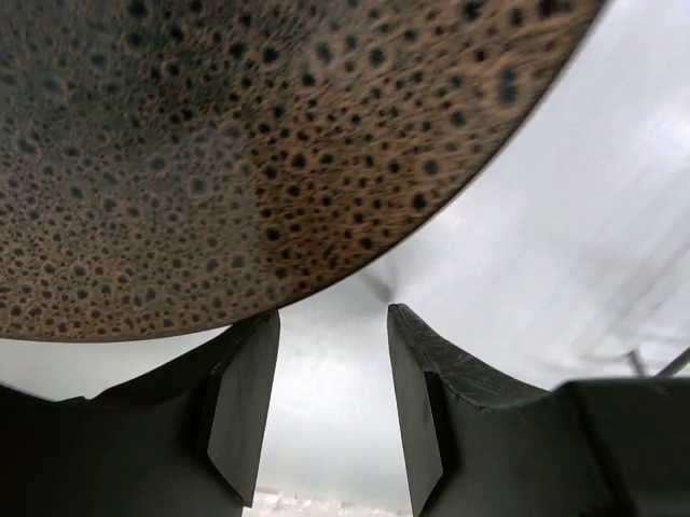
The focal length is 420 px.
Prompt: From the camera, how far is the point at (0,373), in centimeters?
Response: About 16.9 cm from the camera.

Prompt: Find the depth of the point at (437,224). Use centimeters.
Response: The camera is 13.0 cm from the point at (437,224).

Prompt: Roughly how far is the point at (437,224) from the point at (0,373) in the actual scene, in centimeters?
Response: Somewhere around 18.2 cm.

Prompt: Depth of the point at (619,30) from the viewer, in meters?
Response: 0.095 m.

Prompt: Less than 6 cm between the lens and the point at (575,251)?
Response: No

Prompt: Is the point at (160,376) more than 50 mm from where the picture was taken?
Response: Yes

